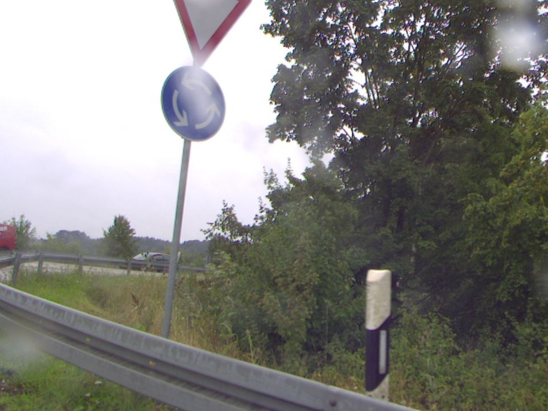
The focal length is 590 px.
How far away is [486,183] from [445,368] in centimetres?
792

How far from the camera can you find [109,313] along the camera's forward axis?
12719mm

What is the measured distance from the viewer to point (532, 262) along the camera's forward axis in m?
13.3

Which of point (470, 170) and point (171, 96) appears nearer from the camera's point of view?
point (171, 96)

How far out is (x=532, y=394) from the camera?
602 centimetres

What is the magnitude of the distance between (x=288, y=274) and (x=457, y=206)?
310 inches

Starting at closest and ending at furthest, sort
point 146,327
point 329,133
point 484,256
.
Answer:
point 146,327 < point 484,256 < point 329,133

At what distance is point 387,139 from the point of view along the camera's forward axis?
1539cm

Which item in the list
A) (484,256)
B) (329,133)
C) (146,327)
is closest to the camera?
(146,327)

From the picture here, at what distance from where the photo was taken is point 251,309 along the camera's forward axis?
8706 millimetres

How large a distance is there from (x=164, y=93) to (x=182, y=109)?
0.60ft

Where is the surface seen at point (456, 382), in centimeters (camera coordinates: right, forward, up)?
(236, 728, -220)

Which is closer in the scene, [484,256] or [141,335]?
[141,335]

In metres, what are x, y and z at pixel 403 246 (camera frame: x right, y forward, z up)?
(3.21, 14.35, -0.97)

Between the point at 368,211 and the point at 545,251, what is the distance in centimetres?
581

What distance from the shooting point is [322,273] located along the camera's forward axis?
8964 millimetres

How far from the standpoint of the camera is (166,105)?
4.97 meters

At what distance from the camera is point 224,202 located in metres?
14.6

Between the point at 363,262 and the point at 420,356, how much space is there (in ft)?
18.8

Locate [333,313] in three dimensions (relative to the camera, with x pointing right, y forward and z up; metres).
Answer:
(0.97, 9.47, -1.69)

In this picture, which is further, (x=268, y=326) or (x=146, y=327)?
(x=146, y=327)

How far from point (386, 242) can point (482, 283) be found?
290cm

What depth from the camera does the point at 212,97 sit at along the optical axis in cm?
521
